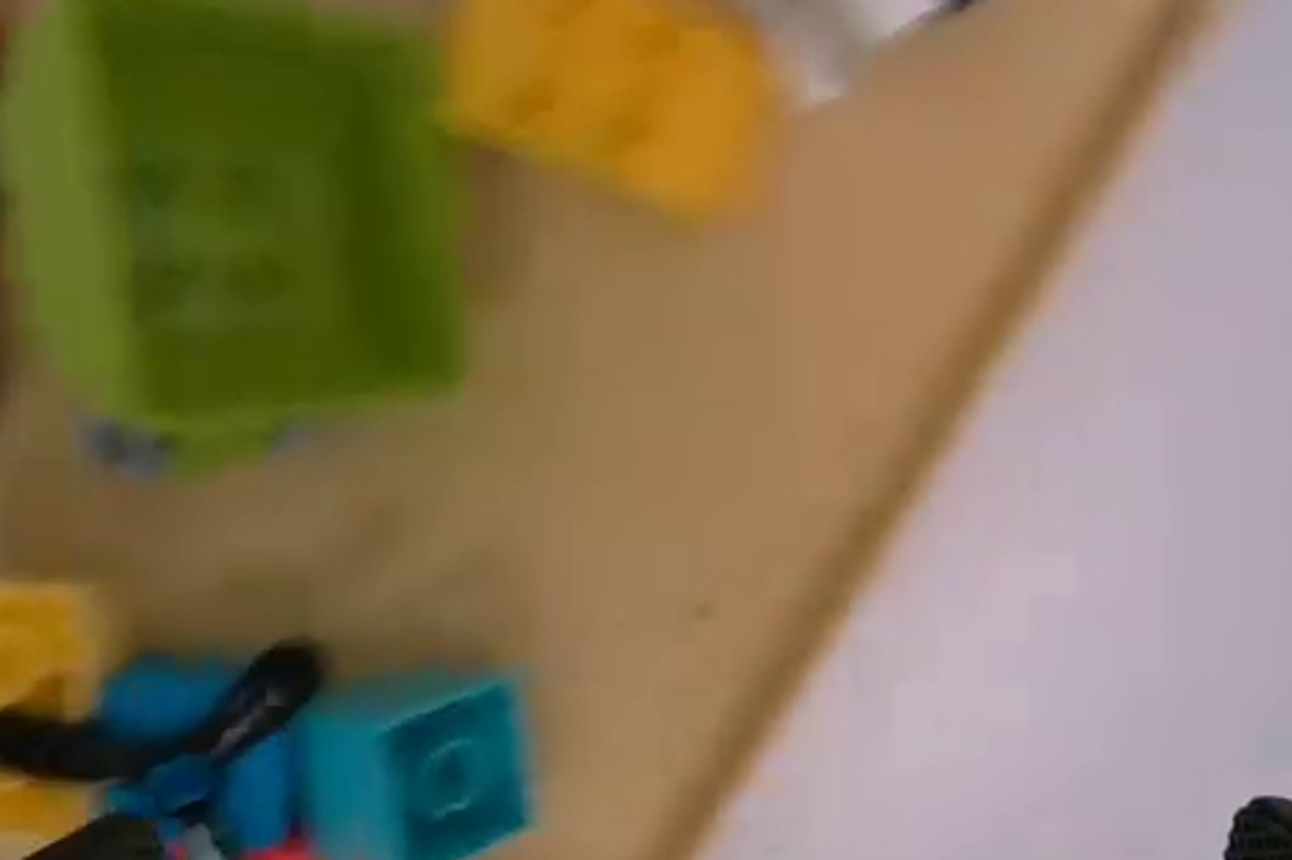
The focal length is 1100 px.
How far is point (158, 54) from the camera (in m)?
0.154
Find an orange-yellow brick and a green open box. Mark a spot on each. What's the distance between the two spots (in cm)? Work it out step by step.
Orange-yellow brick: at (609, 77), depth ≈ 19.0 cm
Green open box: at (253, 194), depth ≈ 17.3 cm
Offset across the image ≈ 6.1 cm
Depth offset = 19.0 - 17.3 = 1.7 cm
Distance = √(offset across the image² + depth offset²) = √(6.1² + 1.7²) = 6.3 cm
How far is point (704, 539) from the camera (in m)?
0.221
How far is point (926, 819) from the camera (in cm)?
23.0
